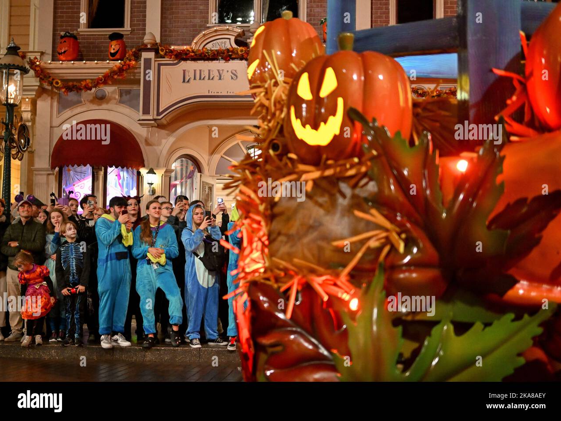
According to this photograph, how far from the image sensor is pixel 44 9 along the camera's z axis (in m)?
13.1

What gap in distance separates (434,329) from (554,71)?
3.19 ft

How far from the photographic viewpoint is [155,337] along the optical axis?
6.17 m

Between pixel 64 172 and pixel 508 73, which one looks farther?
pixel 64 172

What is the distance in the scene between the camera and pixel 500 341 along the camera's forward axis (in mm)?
1793

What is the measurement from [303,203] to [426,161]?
1.52 feet

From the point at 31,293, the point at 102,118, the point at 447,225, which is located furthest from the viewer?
the point at 102,118

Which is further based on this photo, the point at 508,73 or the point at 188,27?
the point at 188,27

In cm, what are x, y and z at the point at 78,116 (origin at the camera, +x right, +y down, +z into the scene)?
(-462, -215, 1283)

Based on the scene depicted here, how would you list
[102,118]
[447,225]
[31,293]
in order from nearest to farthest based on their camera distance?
[447,225] → [31,293] → [102,118]

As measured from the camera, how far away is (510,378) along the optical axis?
1836 mm

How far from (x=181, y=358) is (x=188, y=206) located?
2.39 metres

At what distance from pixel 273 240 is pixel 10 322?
552cm

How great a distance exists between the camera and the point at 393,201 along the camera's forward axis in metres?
1.91

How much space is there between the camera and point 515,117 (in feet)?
7.18

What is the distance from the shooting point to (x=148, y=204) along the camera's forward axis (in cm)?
644

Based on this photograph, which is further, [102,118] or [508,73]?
[102,118]

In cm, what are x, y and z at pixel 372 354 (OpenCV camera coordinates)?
(30, 47, 183)

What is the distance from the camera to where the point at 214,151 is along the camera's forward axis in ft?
45.6

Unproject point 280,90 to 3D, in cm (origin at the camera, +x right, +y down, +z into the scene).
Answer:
(0, -49, 231)

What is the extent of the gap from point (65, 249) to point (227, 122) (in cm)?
685

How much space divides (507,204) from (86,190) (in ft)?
41.1
